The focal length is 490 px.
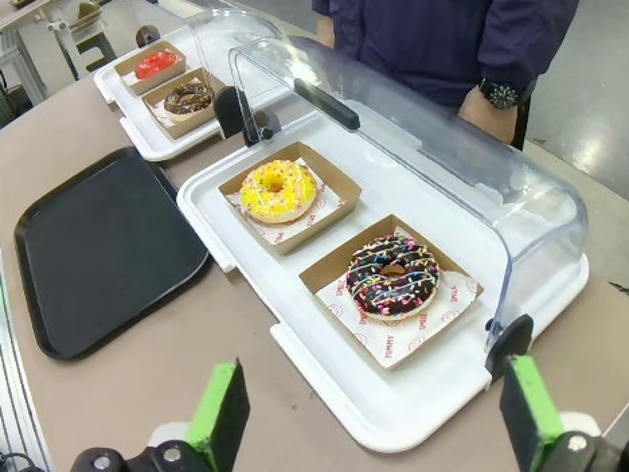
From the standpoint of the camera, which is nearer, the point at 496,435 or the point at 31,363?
the point at 496,435

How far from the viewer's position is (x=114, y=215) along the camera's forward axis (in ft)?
2.183

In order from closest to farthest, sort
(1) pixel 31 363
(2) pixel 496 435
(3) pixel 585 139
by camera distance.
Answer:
(2) pixel 496 435
(1) pixel 31 363
(3) pixel 585 139

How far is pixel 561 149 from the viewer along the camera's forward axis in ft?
5.432

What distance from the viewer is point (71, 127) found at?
876 millimetres

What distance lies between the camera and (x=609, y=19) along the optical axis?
2195mm

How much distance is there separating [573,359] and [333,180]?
0.330 m

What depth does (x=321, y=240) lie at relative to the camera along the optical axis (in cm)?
54.3

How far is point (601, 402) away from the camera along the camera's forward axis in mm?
359

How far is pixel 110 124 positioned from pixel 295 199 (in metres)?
0.487

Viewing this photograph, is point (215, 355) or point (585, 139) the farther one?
point (585, 139)

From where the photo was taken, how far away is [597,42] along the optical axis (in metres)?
2.062

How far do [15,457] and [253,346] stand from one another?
0.371 m

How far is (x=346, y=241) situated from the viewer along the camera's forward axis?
531mm

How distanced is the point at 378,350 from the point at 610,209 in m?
1.332

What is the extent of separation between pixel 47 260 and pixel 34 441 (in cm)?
25.6

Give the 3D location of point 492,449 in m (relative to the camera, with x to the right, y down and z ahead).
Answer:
(0.143, 0.176, 0.357)

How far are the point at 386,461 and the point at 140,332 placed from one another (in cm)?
30.4

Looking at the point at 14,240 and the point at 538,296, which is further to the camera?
the point at 14,240

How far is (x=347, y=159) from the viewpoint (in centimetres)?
62.1

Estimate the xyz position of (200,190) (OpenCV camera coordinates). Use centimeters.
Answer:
(-14.8, -5.9, 62.4)

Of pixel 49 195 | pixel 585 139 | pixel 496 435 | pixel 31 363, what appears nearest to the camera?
pixel 496 435

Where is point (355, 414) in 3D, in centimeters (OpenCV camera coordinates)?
(3.3, 15.2, 39.7)
